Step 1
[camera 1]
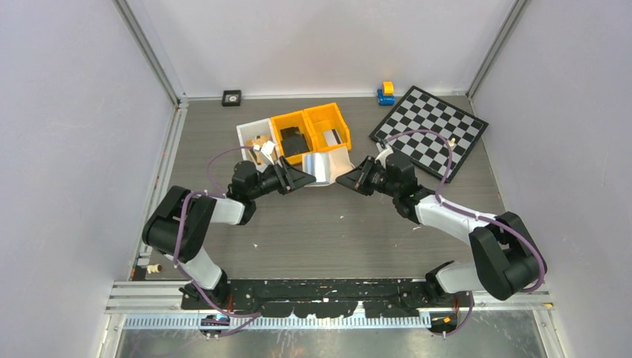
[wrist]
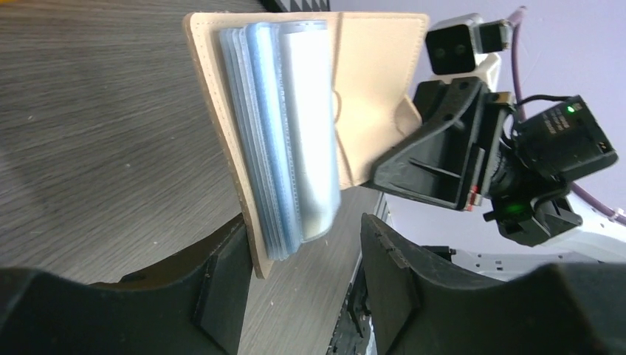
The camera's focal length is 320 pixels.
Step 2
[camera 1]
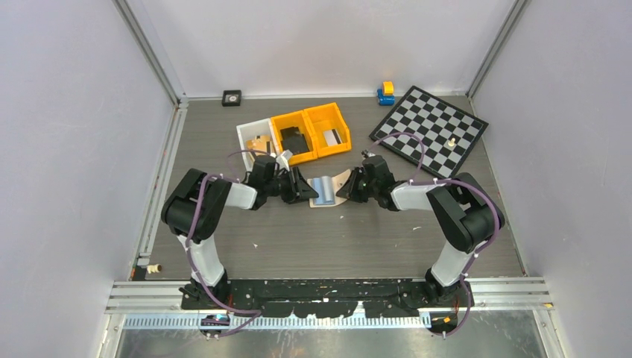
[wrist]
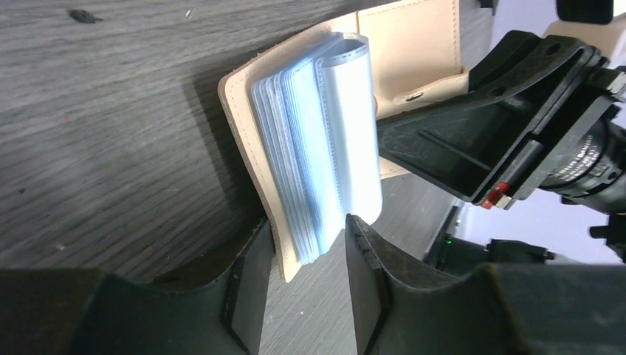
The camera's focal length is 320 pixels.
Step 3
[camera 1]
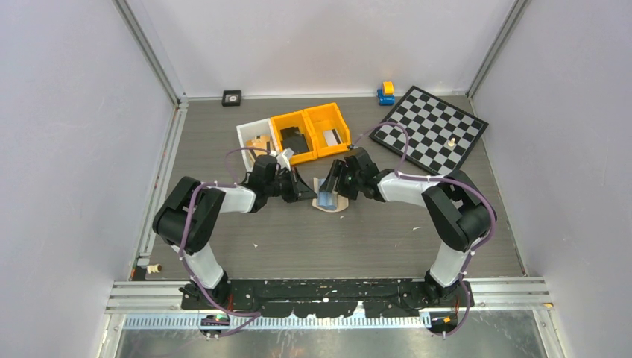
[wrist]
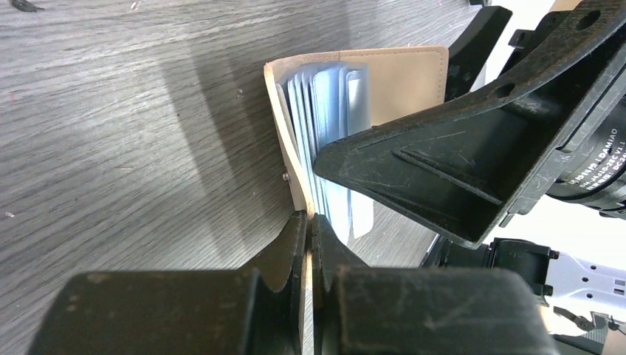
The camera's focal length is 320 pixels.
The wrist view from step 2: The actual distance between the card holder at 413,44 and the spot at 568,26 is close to 0.101 metres.
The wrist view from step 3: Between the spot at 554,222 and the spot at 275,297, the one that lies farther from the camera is the spot at 554,222.
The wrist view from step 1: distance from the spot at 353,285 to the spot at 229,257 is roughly 0.453 metres
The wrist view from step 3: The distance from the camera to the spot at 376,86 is 0.177 metres.
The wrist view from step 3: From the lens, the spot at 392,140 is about 0.136 metres away.
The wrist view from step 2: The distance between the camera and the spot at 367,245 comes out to 0.099 metres.
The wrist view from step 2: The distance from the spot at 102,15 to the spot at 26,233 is 0.058 metres.
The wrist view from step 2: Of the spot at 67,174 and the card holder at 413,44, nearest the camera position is the spot at 67,174.
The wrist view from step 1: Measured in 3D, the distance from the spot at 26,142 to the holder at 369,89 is 0.186 metres.
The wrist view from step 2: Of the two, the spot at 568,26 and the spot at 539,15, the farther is the spot at 539,15.
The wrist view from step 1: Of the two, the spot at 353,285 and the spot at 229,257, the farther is the spot at 353,285.
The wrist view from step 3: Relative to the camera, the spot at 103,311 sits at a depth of 0.032 metres.
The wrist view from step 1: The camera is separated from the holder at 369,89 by 0.200 metres.
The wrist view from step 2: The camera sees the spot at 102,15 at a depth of 0.081 metres.
